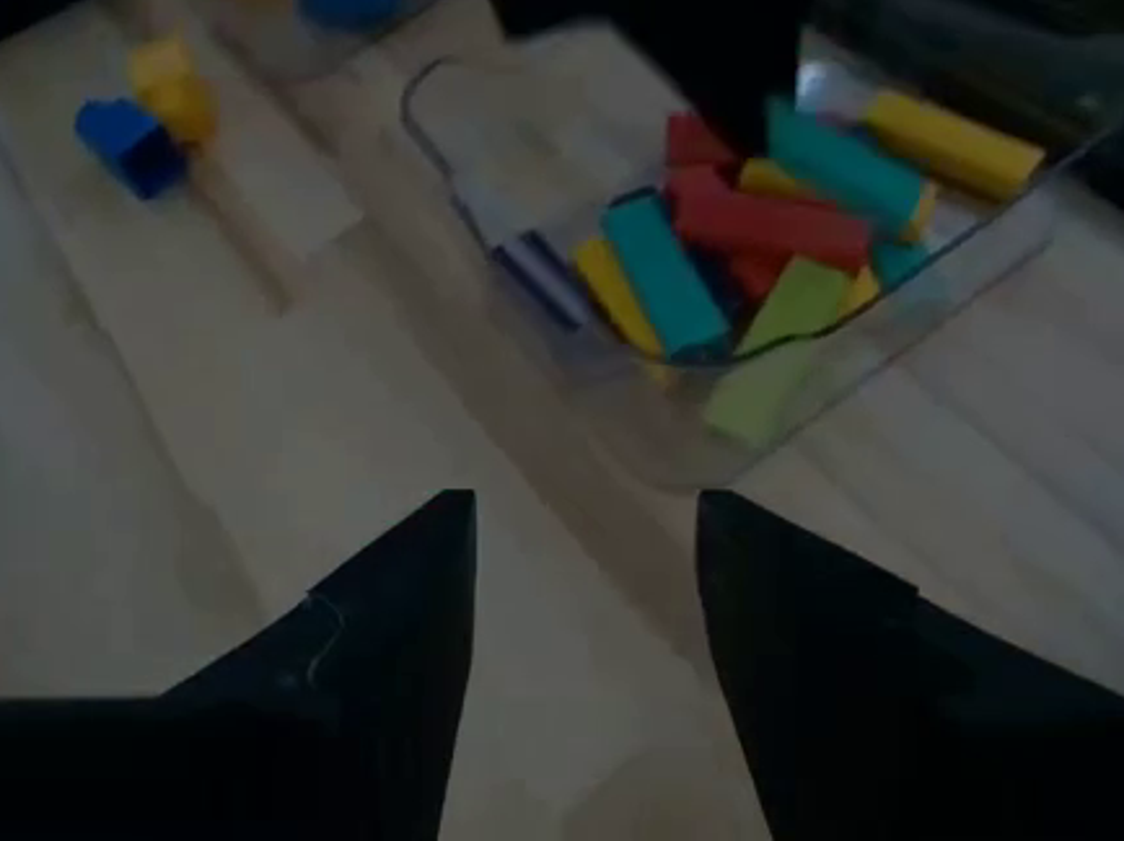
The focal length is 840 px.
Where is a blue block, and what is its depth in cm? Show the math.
Position in the image: (123, 133)
Opposite edges: (90, 102), (172, 184)
Span in the image = √((172 - 90)² + (184 - 102)²) = 116 px
True span ≈ 5.9 cm
Distance from the camera = focal length · true span / span in the image = 840 · 5.9 / 116 = 42.7 cm
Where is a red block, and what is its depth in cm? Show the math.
Position in the image: (726, 221)
Opposite edges: (676, 212), (867, 244)
Span in the image = √((867 - 676)² + (244 - 212)²) = 194 px
True span ≈ 7.6 cm
Distance from the camera = focal length · true span / span in the image = 840 · 7.6 / 194 = 32.9 cm
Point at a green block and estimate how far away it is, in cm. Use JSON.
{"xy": [806, 296], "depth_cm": 32.2}
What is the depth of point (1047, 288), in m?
0.343
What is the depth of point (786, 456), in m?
0.320
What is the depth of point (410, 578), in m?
0.078
